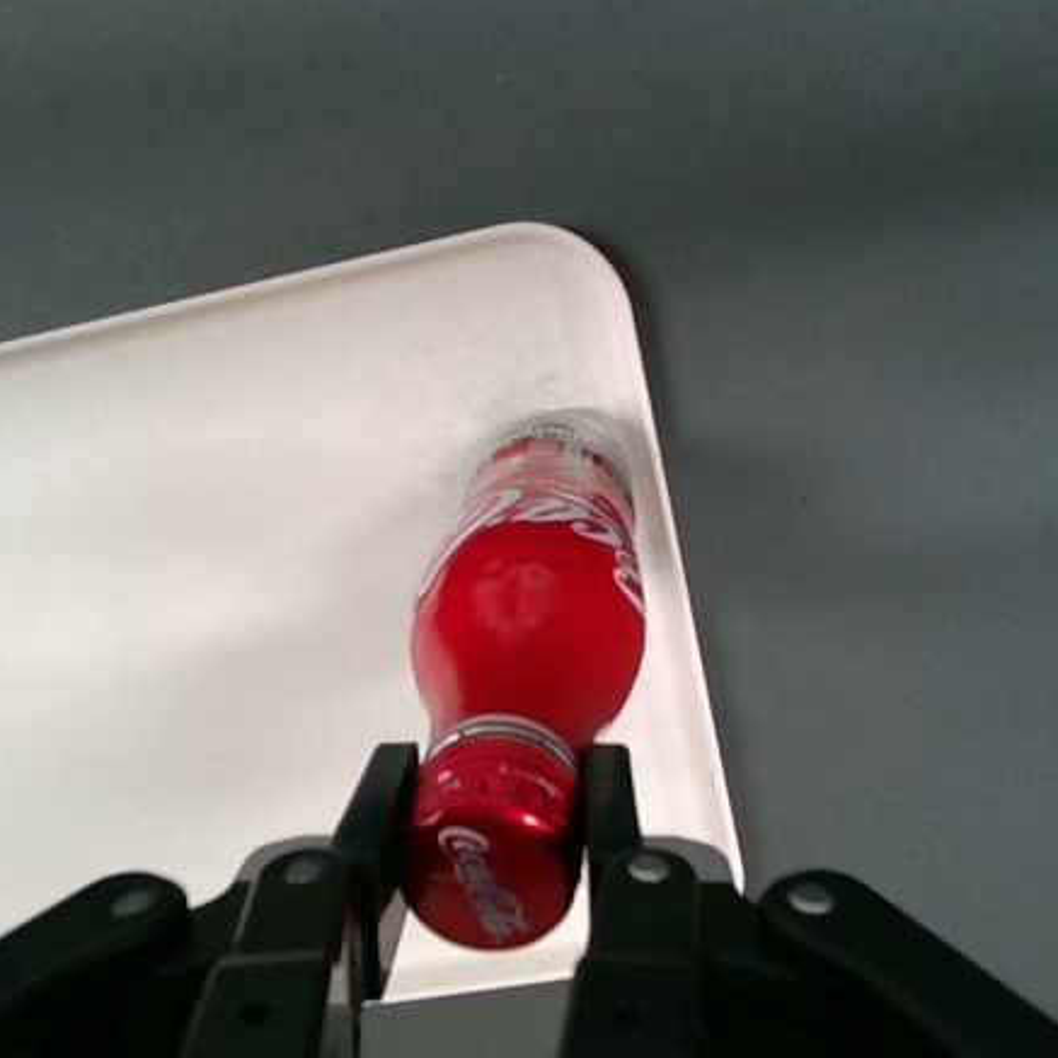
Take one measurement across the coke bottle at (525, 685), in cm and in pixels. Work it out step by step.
Physical span ~ 4.4 cm
Endpoints: (409, 651), (618, 713)
Apparent span = sqrt((618 - 409)**2 + (713 - 651)**2) = 218 px
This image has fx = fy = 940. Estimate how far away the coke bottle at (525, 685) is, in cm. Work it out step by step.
Depth = focal length * physical span / apparent span = 940 * 4.4 / 218 = 19.0 cm
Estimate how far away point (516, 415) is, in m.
0.306
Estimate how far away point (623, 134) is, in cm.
28.8
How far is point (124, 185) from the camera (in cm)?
29.9
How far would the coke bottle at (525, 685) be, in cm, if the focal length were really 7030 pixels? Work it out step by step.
Depth = focal length * physical span / apparent span = 7030 * 4.4 / 218 = 141.9 cm
